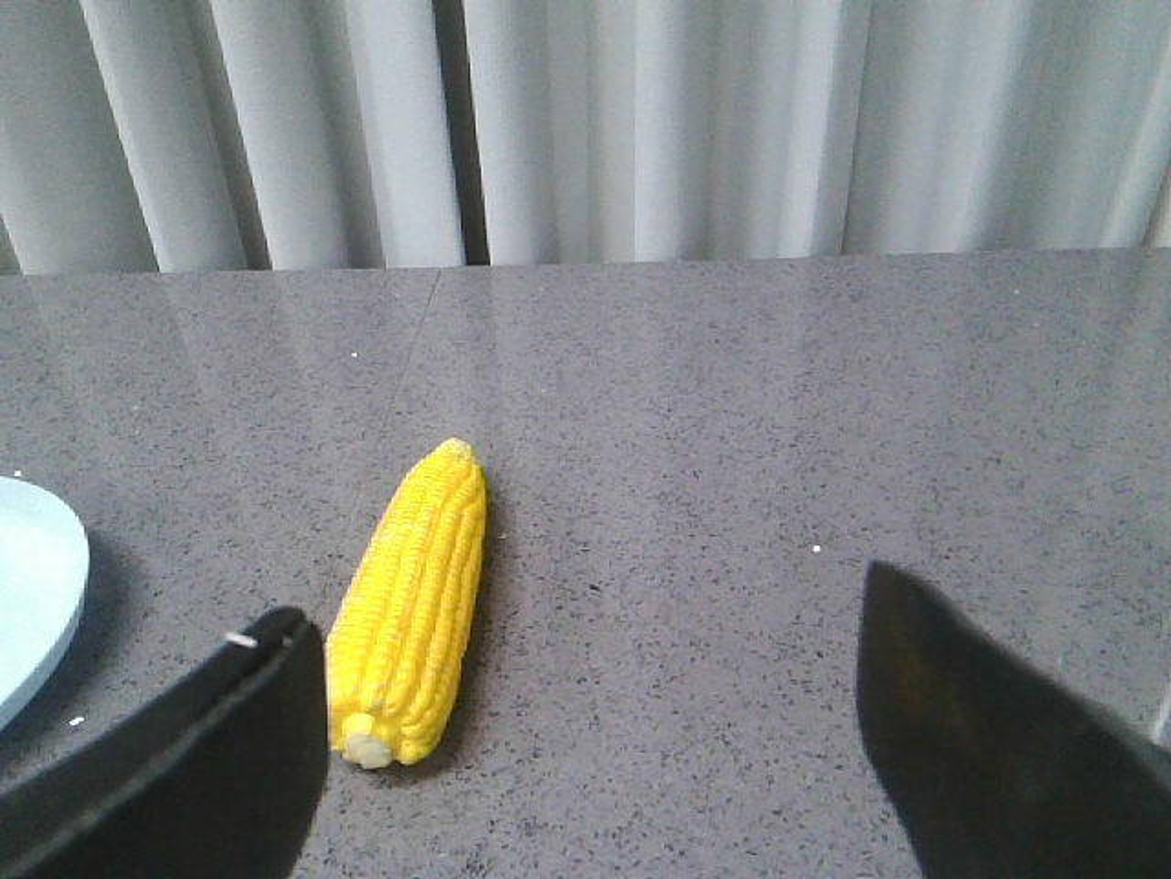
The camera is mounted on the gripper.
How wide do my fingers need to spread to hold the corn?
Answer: 4.9 centimetres
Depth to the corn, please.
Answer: 32.0 centimetres
